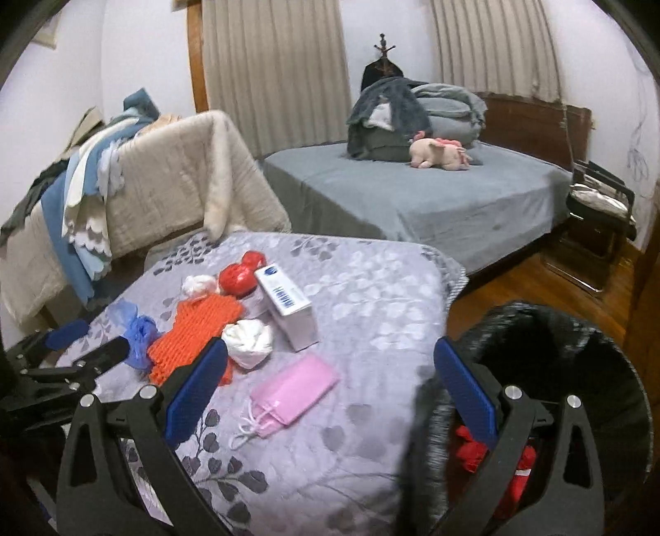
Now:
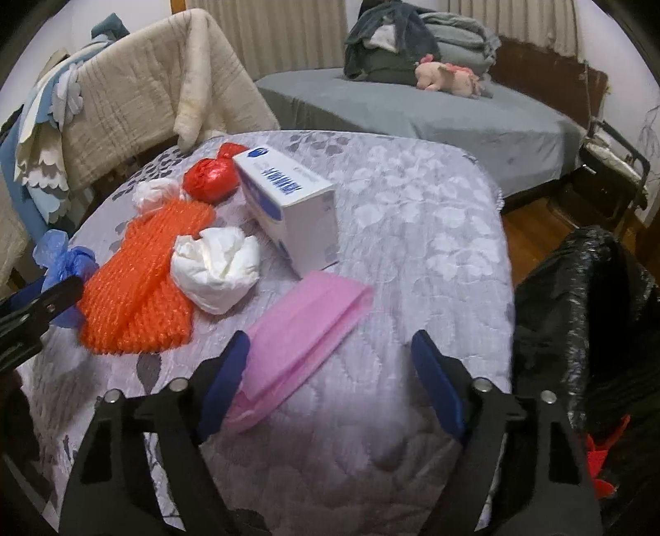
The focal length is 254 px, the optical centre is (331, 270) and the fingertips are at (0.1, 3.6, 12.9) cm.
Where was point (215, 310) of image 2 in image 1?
[247, 366]
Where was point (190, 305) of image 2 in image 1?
[231, 362]
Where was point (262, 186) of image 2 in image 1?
[273, 299]
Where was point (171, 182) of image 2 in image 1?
[211, 278]
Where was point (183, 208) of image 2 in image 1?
[222, 301]
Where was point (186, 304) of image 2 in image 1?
[229, 361]
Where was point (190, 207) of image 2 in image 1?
[228, 302]
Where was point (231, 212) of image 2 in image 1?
[253, 305]
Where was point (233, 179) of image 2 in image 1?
[254, 281]
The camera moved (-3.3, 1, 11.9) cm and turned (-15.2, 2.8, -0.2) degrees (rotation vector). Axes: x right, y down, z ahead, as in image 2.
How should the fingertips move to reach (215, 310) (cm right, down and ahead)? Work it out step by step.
Same point in image 1: (247, 366)
Lens distortion: too large to triangulate
Estimated depth ~ 13.4 cm
Right of the camera ~ -6.7 cm
Down from the camera ~ 2.3 cm
Offset = (right, down, depth) - fingertips = (-6.7, 2.3, 13.4) - (0.1, 3.6, 12.9) = (-6.8, -1.3, 0.5) cm
Between the fingers? no
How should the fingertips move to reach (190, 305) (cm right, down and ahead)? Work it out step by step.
Same point in image 1: (231, 362)
Lens distortion: large, but it mostly cancels out here
Without the rotation = (231, 362) rotated by (15.2, -2.8, 0.2) degrees = (222, 292)
Disparity in x = 222 - 190 = 32 px
Pixels from centre = 222 - 331 = -109 px
Depth = (focal length * move right - pixels from centre * move ahead) / disparity = (254 * (-3.3) - (-109) * 11.9) / 32 = (-838.2 - (-1297.1)) / 32 = 458.9 / 32 = 14.3 cm
Right of the camera ~ -9.0 cm
Down from the camera ~ 2.2 cm
Offset = (right, down, depth) - fingertips = (-9.0, 2.2, 14.3) - (0.1, 3.6, 12.9) = (-9.1, -1.4, 1.4) cm
Between the fingers? no
